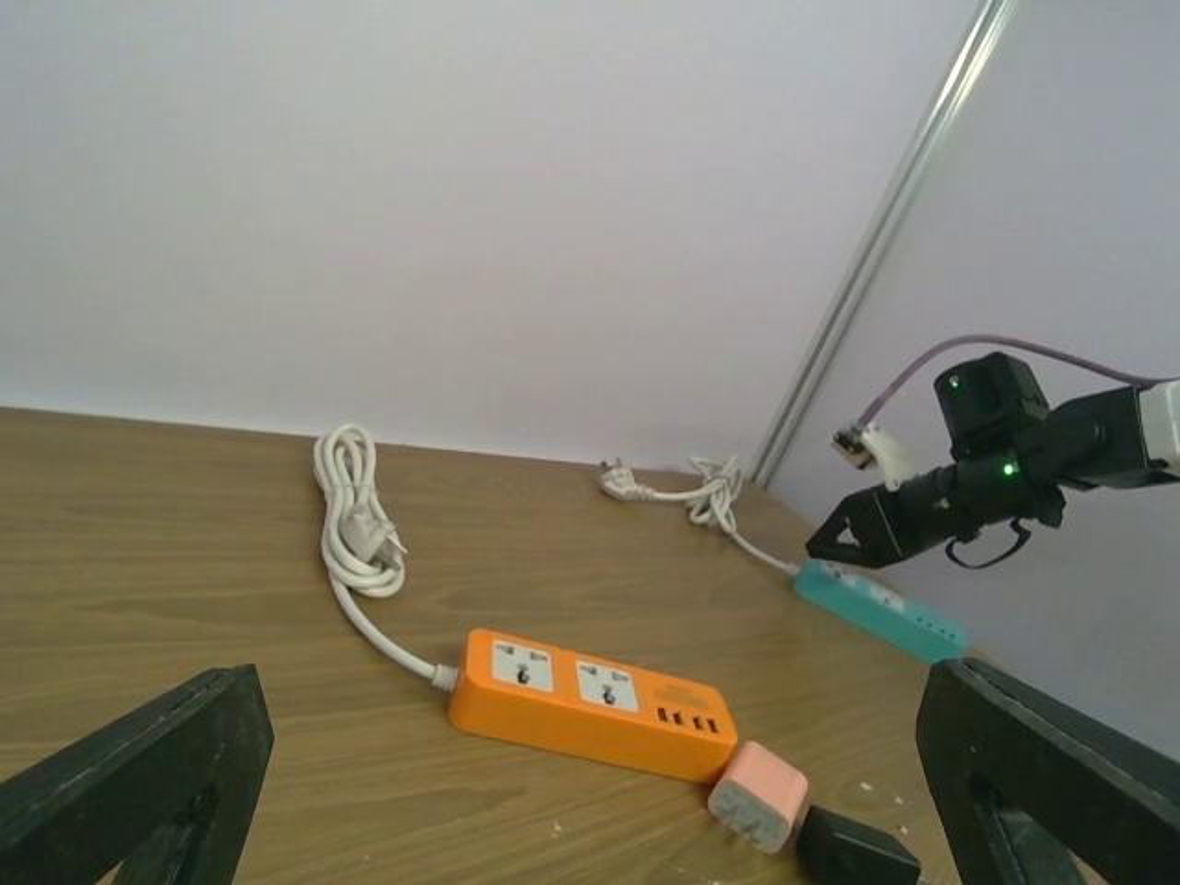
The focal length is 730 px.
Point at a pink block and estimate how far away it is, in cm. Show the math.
Position in the image: (760, 793)
Edge pixels: (723, 775), (798, 819)
Size in the image = √((798 − 723)² + (819 − 775)²) = 87 px
Real size ≈ 4.3 cm
Depth = focal length × real size / size in the image = 730 × 4.3 / 87 = 36.1 cm
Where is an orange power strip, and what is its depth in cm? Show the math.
Position in the image: (530, 692)
Edge pixels: (462, 677), (737, 741)
Size in the image = √((737 − 462)² + (741 − 677)²) = 282 px
Real size ≈ 15.6 cm
Depth = focal length × real size / size in the image = 730 × 15.6 / 282 = 40.4 cm
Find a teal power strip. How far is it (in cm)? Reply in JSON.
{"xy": [908, 625], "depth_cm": 65.7}
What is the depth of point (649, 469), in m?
0.91
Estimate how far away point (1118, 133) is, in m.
0.72
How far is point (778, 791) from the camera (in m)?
0.38
